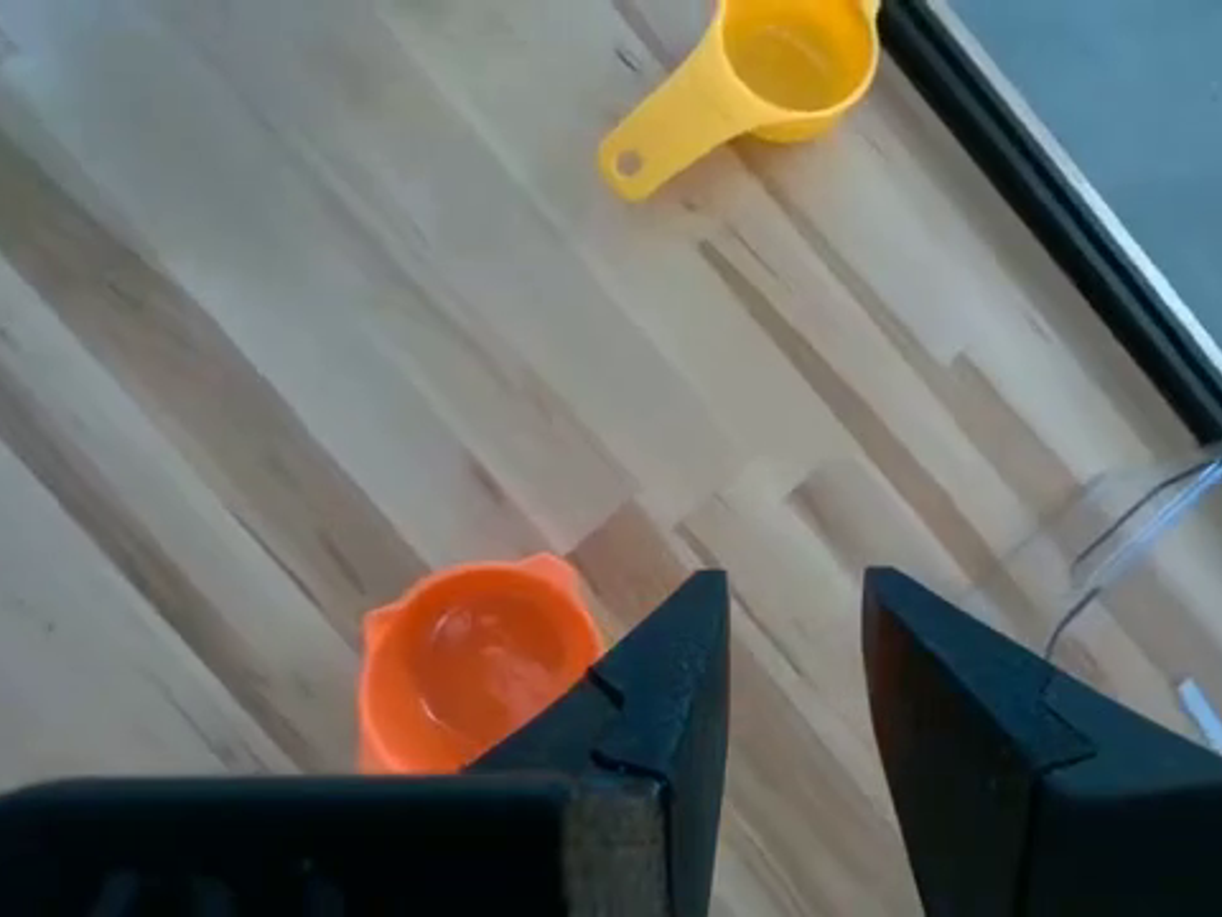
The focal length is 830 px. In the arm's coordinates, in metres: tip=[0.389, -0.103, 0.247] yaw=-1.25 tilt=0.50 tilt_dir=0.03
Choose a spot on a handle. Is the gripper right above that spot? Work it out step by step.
Handle: pixel (701, 110)
Where the gripper would land: (660, 572)
Error right in the image ≈ 0.012 m
Error up in the image ≈ 0.192 m
Image right, in the arm's axes = (cos(yaw), sin(yaw)) = (cos(-1.25), sin(-1.25)) = (0.315, -0.949)
Image up, in the arm's axes = (-sin(yaw), cos(yaw)) = (0.949, 0.315)
Move = error right × image right + error up × image up = 0.012 × (0.315, -0.949) + 0.192 × (0.949, 0.315) = (0.186, 0.049) m
New position = tip + move = (0.389, -0.103) + (0.186, 0.049) = (0.575, -0.054) m
Length of the move = √(0.186² + 0.049²) = 0.192 m
Lined up (within 0.02 m)? 0.192 ≥ 0.02, so no
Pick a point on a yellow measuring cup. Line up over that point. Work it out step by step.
Yellow measuring cup: pixel (775, 72)
Where the gripper would land: (660, 572)
Error right in the image ≈ 0.051 m
Error up in the image ≈ 0.233 m
Image right, in the arm's axes = (cos(yaw), sin(yaw)) = (cos(-1.25), sin(-1.25)) = (0.315, -0.949)
Image up, in the arm's axes = (-sin(yaw), cos(yaw)) = (0.949, 0.315)
Move = error right × image right + error up × image up = 0.051 × (0.315, -0.949) + 0.233 × (0.949, 0.315) = (0.237, 0.025) m
New position = tip + move = (0.389, -0.103) + (0.237, 0.025) = (0.626, -0.078) m
Length of the move = √(0.237² + 0.025²) = 0.238 m
Lined up to begin with (within 0.02 m)? 0.238 ≥ 0.02, so no
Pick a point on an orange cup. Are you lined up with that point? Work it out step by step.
Orange cup: pixel (482, 645)
Where the gripper would land: (660, 572)
Error right in the image ≈ -0.074 m
Error up in the image ≈ -0.030 m
Image right, in the arm's axes = (cos(yaw), sin(yaw)) = (cos(-1.25), sin(-1.25)) = (0.315, -0.949)
Image up, in the arm's axes = (-sin(yaw), cos(yaw)) = (0.949, 0.315)
Move = error right × image right + error up × image up = -0.074 × (0.315, -0.949) + (-0.030) × (0.949, 0.315) = (-0.052, 0.061) m
New position = tip + move = (0.389, -0.103) + (-0.052, 0.061) = (0.337, -0.042) m
Length of the move = √((-0.052)² + 0.061²) = 0.080 m
Lined up (within 0.02 m)? 0.080 ≥ 0.02, so no
